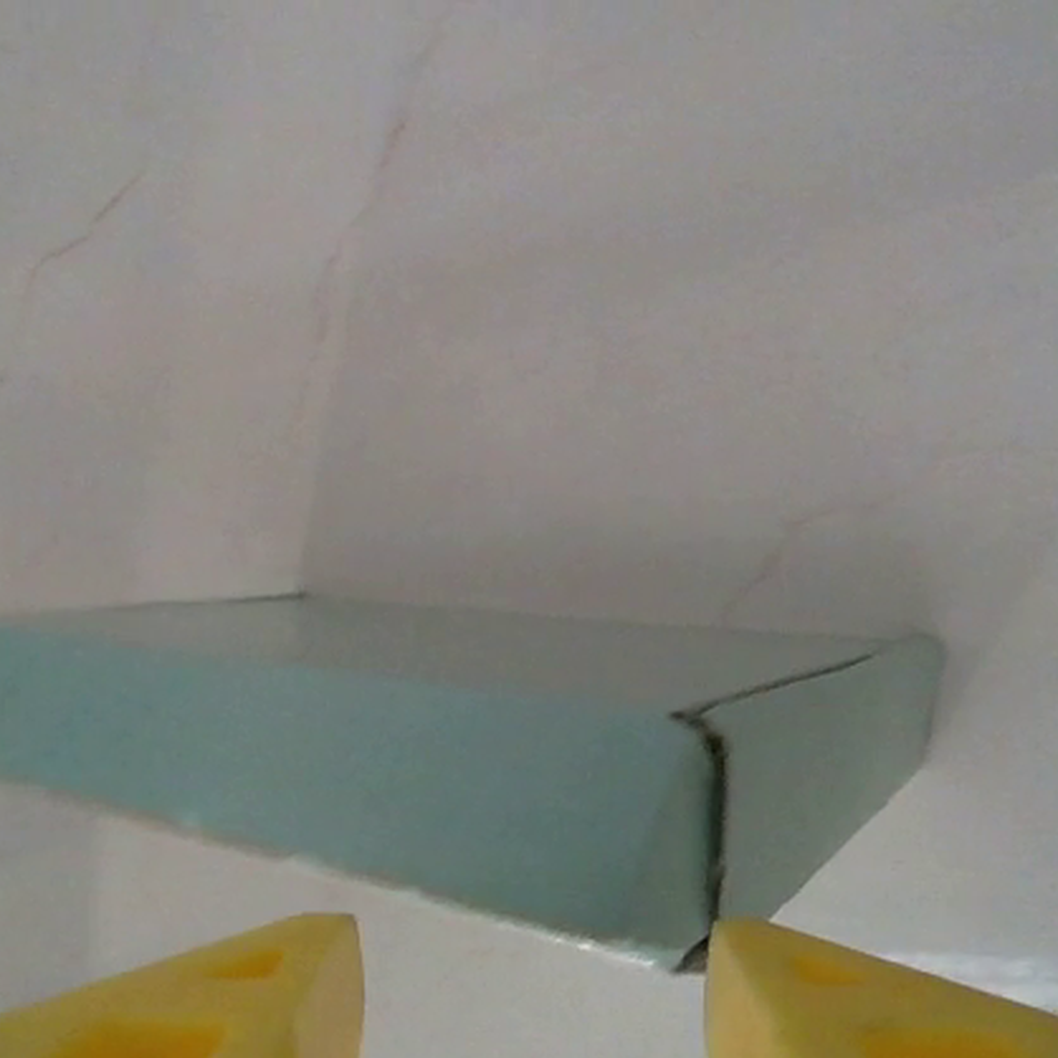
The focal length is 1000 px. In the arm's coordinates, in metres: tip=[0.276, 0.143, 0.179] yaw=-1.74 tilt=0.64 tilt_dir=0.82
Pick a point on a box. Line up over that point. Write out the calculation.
Box: at (375, 747)
Spot straight below the gripper: (630, 890)
Error right in the image ≈ -0.042 m
Error up in the image ≈ 0.008 m
Image right, in the arm's axes = (cos(yaw), sin(yaw)) = (cos(-1.74), sin(-1.74)) = (-0.168, -0.986)
Image up, in the arm's axes = (-sin(yaw), cos(yaw)) = (0.986, -0.168)
Move = error right × image right + error up × image up = -0.042 × (-0.168, -0.986) + 0.008 × (0.986, -0.168) = (0.015, 0.040) m
New position = tip + move = (0.276, 0.143) + (0.015, 0.040) = (0.291, 0.183) m
Distance to move = √(0.015² + 0.040²) = 0.043 m
Lined up already (within 0.02 m)? 0.043 ≥ 0.02, so no
